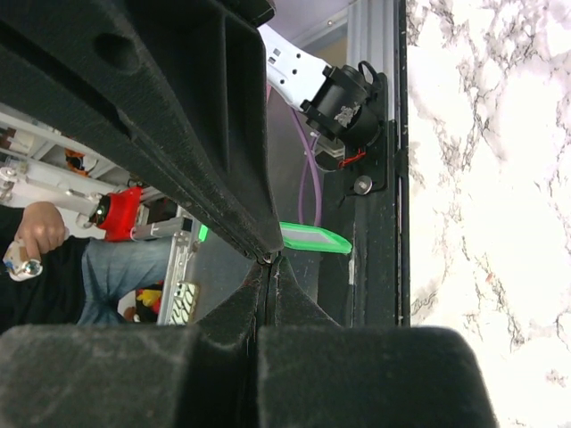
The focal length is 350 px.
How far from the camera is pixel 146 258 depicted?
95.9 cm

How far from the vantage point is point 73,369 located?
0.032 meters

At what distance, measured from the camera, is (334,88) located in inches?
17.01

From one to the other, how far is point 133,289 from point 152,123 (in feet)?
3.494

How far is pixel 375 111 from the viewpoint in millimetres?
538

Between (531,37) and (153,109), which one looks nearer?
(153,109)

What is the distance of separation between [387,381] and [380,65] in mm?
617

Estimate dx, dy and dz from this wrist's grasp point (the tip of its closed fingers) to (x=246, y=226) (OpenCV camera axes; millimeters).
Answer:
(-7, -16, -34)

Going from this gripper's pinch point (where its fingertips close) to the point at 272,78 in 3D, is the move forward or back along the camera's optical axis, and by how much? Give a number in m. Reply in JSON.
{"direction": "forward", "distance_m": 0.270}

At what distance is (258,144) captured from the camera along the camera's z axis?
0.419 feet

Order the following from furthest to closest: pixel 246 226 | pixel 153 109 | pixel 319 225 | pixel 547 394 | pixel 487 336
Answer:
pixel 319 225
pixel 487 336
pixel 547 394
pixel 246 226
pixel 153 109

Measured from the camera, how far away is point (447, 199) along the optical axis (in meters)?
0.437

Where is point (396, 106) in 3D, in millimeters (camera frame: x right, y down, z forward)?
(164, -166, 528)

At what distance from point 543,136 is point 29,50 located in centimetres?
46.1

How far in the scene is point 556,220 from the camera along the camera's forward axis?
0.355 metres

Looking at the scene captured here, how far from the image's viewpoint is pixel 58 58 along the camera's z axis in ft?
0.241

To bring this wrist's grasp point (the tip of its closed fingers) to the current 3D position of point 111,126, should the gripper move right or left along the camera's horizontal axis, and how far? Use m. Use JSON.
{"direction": "left", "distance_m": 0.039}

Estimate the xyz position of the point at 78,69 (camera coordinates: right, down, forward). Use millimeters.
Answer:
(-46, -32, 76)

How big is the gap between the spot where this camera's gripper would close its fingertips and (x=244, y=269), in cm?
52.4

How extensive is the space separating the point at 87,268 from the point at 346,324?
33.50 inches

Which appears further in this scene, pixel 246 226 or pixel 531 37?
pixel 531 37

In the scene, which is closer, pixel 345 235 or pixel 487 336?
pixel 487 336

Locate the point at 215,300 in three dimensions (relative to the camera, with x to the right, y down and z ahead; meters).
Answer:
(-0.144, 0.167, 0.694)

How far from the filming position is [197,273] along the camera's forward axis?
758mm

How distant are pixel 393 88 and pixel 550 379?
1.378 feet

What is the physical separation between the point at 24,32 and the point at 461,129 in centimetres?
47.6

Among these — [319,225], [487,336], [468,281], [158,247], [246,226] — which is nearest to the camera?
[246,226]
